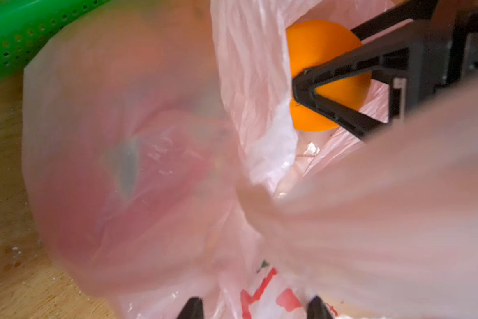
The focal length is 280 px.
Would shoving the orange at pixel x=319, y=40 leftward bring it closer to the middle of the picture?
yes
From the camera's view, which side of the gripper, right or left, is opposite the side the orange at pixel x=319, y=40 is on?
left
